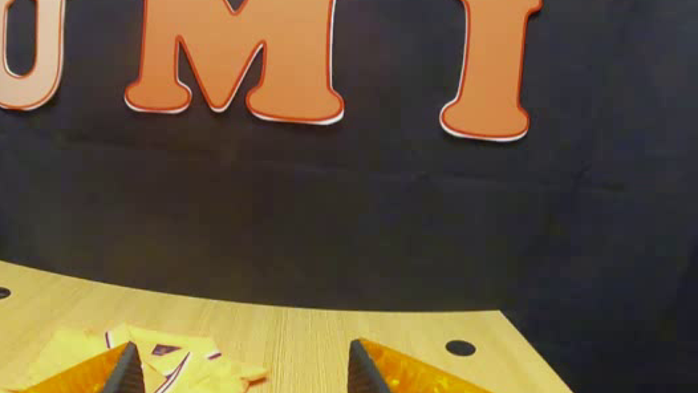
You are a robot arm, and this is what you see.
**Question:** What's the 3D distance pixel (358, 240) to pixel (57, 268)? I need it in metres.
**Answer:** 0.586

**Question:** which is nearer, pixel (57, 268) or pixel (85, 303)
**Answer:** pixel (85, 303)

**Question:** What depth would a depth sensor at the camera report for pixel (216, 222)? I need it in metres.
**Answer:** 0.672

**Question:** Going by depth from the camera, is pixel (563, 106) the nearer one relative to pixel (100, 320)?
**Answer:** nope

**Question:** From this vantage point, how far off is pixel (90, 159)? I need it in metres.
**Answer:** 0.619

